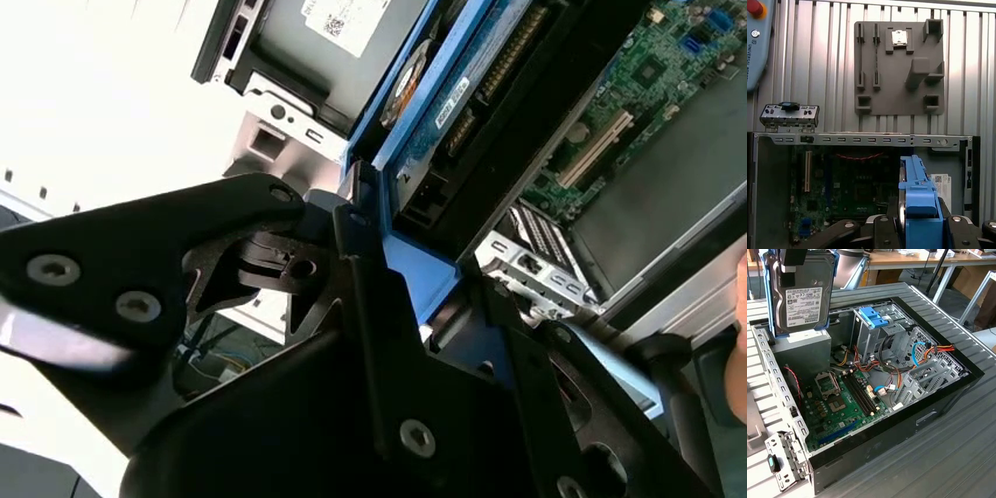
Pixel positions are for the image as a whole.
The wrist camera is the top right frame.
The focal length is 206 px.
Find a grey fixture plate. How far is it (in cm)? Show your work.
Pixel: (899, 68)
Endpoints: (899, 22), (899, 115)
Apparent size = 115 - 22 = 93 px
Real size: about 21.5 cm
Depth = focal length * real size / apparent size = 206 * 21.5 / 93 = 47.6 cm
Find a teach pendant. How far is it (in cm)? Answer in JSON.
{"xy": [752, 41], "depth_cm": 43.0}
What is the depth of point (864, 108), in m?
0.432
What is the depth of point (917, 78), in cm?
38.0
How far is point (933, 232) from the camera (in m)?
0.110
